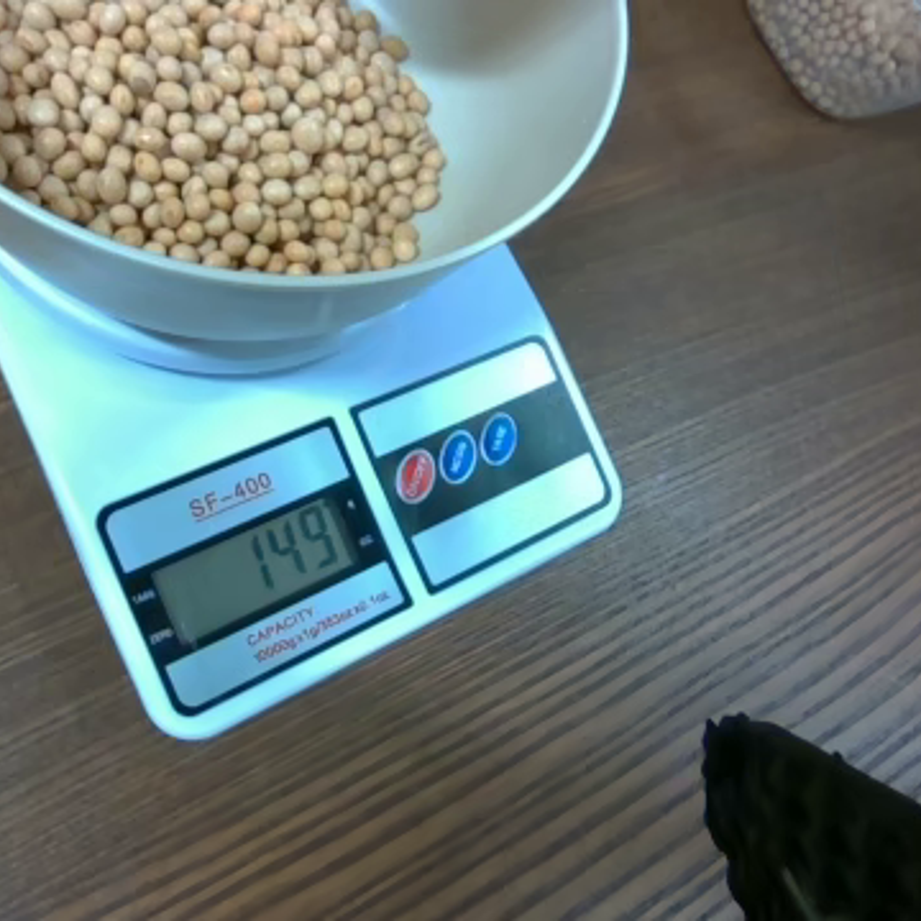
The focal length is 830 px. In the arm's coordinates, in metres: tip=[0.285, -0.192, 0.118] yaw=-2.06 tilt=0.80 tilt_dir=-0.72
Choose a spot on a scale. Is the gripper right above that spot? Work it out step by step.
Scale: at (47, 359)
Where the gripper would land: (222, 744)
Offset right in the image ≈ -0.052 m
Offset up in the image ≈ 0.093 m
Image right, in the arm's axes = (cos(yaw), sin(yaw)) = (cos(-2.06), sin(-2.06)) = (-0.470, -0.883)
Image up, in the arm's axes = (-sin(yaw), cos(yaw)) = (0.883, -0.470)
Move = offset right × image right + offset up × image up = -0.052 × (-0.470, -0.883) + 0.093 × (0.883, -0.470) = (0.107, 0.002) m
Target = tip + move = (0.285, -0.192) + (0.107, 0.002) = (0.392, -0.190) m
Length of the move = √(0.107² + 0.002²) = 0.107 m
Lined up (within 0.02 m)? 0.107 ≥ 0.02, so no
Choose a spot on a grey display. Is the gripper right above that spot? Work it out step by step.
Grey display: at (259, 564)
Where the gripper would land: (222, 744)
Offset right in the image ≈ 0.006 m
Offset up in the image ≈ 0.044 m
Image right, in the arm's axes = (cos(yaw), sin(yaw)) = (cos(-2.06), sin(-2.06)) = (-0.470, -0.883)
Image up, in the arm's axes = (-sin(yaw), cos(yaw)) = (0.883, -0.470)
Move = offset right × image right + offset up × image up = 0.006 × (-0.470, -0.883) + 0.044 × (0.883, -0.470) = (0.036, -0.026) m
Target = tip + move = (0.285, -0.192) + (0.036, -0.026) = (0.321, -0.218) m
Length of the move = √(0.036² + (-0.026)²) = 0.044 m
Lined up (within 0.02 m)? 0.044 ≥ 0.02, so no
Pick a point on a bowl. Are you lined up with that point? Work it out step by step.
Bowl: at (538, 177)
Where the gripper would land: (222, 744)
Offset right in the image ≈ 0.052 m
Offset up in the image ≈ 0.116 m
Image right, in the arm's axes = (cos(yaw), sin(yaw)) = (cos(-2.06), sin(-2.06)) = (-0.470, -0.883)
Image up, in the arm's axes = (-sin(yaw), cos(yaw)) = (0.883, -0.470)
Move = offset right × image right + offset up × image up = 0.052 × (-0.470, -0.883) + 0.116 × (0.883, -0.470) = (0.078, -0.100) m
Target = tip + move = (0.285, -0.192) + (0.078, -0.100) = (0.363, -0.292) m
Length of the move = √(0.078² + (-0.100)²) = 0.127 m
Lined up (within 0.02 m)? 0.127 ≥ 0.02, so no
